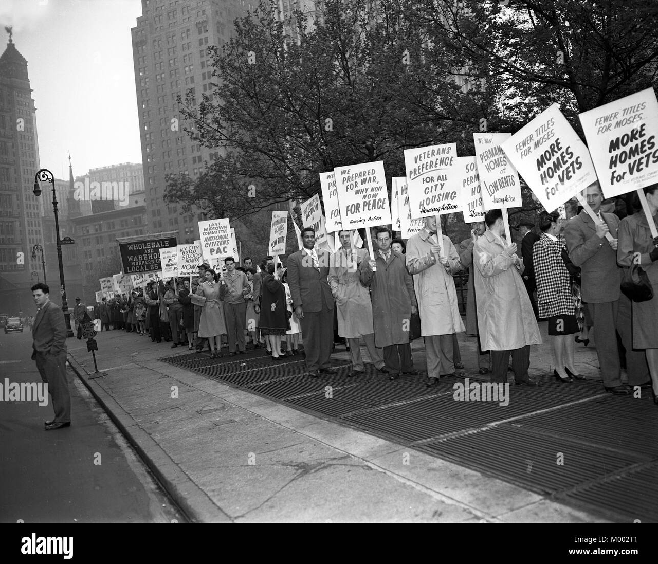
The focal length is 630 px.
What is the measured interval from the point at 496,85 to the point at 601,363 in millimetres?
9592

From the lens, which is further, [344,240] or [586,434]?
[344,240]

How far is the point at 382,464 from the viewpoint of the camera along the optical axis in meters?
5.18

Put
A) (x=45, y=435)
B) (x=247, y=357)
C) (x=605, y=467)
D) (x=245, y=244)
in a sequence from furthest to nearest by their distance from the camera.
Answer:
1. (x=245, y=244)
2. (x=247, y=357)
3. (x=45, y=435)
4. (x=605, y=467)

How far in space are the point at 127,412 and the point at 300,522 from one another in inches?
224

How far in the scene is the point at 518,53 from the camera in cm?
1369

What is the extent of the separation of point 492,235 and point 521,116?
29.7 ft

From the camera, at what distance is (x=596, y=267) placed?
6.92 m

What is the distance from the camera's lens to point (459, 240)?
157 feet

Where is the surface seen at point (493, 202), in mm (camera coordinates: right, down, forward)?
(2024, -976, 7812)

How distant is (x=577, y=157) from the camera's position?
21.3 ft

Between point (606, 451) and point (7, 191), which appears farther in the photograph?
point (7, 191)

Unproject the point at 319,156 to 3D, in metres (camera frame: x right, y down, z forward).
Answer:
(-0.28, -3.62, 18.32)

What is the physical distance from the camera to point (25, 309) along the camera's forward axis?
5692cm

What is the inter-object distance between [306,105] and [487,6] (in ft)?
19.0

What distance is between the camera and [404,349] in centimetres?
935

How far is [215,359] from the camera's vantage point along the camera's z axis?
1451cm

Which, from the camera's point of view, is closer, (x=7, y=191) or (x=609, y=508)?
(x=609, y=508)

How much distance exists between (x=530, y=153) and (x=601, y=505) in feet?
13.2

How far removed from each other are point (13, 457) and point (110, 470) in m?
1.59

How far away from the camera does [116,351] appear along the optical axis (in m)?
21.1

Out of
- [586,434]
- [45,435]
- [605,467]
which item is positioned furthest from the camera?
[45,435]

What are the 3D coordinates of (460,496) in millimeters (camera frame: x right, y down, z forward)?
(886, 1450, 4275)
